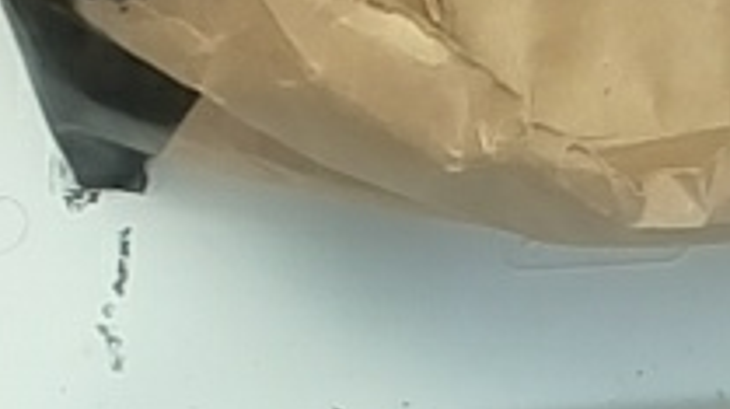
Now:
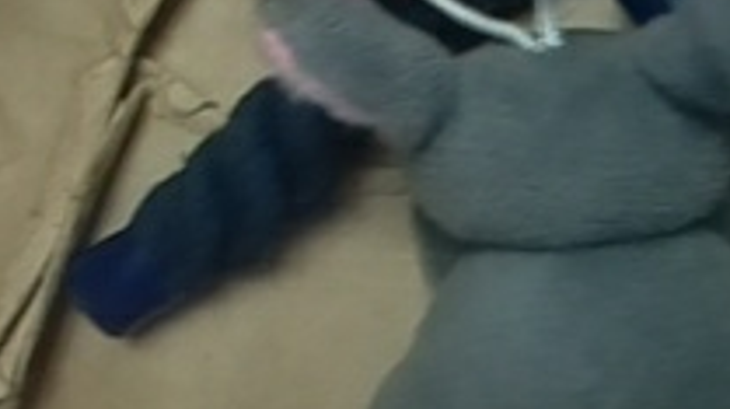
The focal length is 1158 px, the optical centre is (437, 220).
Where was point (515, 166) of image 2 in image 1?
out of view
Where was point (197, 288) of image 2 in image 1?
out of view
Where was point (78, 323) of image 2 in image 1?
out of view
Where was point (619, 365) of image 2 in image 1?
out of view
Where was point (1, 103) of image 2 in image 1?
out of view
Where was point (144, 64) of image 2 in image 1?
out of view
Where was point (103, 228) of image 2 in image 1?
out of view
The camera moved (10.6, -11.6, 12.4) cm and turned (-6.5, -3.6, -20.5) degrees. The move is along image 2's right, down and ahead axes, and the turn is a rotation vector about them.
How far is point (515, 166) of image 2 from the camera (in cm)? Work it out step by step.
Match in image 1: out of view, so can't triangulate
Estimated depth ≈ 12.6 cm
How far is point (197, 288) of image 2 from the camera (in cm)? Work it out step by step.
Match in image 1: out of view, so can't triangulate
Estimated depth ≈ 16.2 cm
